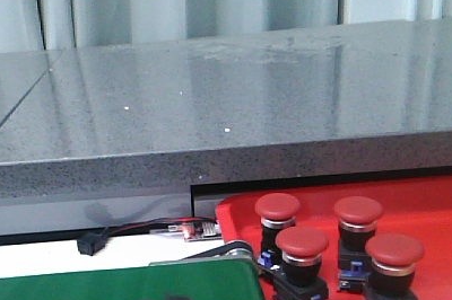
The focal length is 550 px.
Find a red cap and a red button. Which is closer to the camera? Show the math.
Red cap: at (277, 206), depth ≈ 45.9 cm
Red button: at (304, 243), depth ≈ 40.7 cm
Compare the depths: 40.7 < 45.9
Answer: red button
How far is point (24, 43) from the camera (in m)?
1.136
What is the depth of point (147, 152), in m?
0.548
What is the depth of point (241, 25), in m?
1.172
